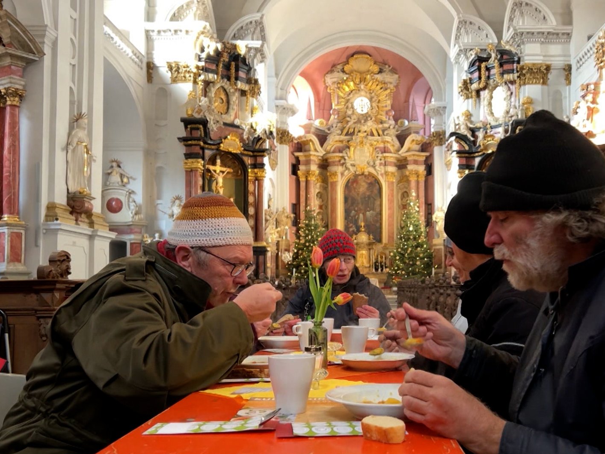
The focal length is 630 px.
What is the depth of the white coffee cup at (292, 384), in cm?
141.9
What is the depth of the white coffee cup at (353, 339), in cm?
247.5
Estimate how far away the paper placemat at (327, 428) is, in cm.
131.4
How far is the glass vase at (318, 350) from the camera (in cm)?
214.5
